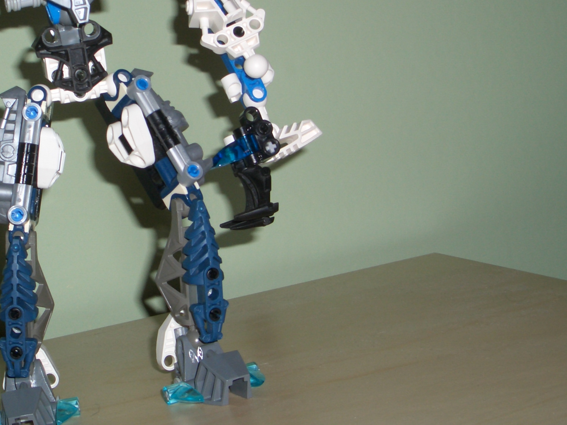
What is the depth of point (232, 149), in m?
0.480
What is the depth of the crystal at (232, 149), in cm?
48.4
